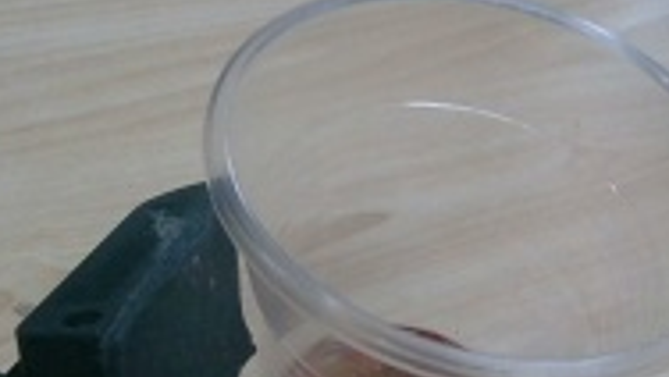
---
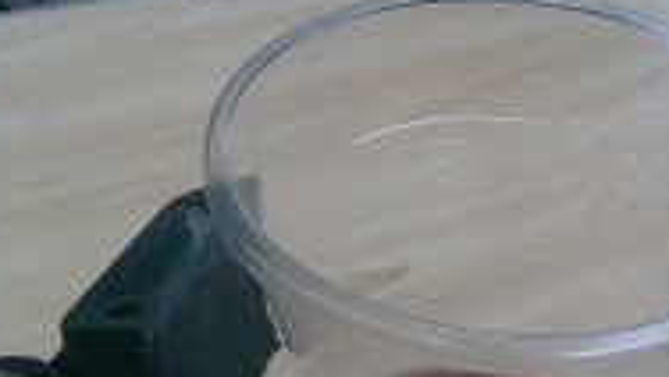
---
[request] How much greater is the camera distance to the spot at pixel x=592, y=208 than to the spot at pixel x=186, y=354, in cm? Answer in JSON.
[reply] {"result_cm": 4.8}
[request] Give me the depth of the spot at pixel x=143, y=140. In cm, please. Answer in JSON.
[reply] {"result_cm": 27.6}
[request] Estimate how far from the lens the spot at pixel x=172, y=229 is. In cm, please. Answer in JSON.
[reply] {"result_cm": 9.0}
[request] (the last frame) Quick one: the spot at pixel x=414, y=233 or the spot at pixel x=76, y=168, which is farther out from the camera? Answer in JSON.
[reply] {"result": "spot at pixel x=76, y=168"}
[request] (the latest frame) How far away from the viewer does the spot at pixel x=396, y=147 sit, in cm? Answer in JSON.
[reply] {"result_cm": 12.5}
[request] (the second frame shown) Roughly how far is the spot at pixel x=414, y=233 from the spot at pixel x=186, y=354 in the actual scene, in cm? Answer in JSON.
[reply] {"result_cm": 6.8}
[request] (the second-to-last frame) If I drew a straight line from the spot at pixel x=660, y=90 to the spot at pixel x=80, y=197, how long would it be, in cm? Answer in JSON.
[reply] {"result_cm": 16.0}
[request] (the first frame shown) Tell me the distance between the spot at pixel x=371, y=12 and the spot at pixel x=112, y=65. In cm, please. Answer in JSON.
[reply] {"result_cm": 16.5}
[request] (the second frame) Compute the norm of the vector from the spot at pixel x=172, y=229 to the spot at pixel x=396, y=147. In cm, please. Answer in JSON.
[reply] {"result_cm": 4.6}
